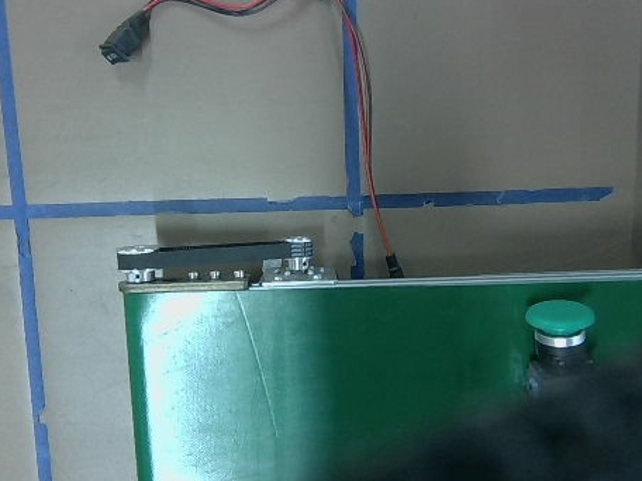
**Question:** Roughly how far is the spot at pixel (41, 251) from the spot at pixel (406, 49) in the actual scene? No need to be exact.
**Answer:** 30 cm

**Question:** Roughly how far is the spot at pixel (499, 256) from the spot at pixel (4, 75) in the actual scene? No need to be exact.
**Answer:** 37 cm

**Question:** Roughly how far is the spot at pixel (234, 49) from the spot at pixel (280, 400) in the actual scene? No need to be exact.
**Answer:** 24 cm

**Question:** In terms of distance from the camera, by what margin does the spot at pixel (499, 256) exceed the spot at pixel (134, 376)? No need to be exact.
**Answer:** 7 cm

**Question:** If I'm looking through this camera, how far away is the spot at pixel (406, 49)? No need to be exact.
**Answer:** 46 cm

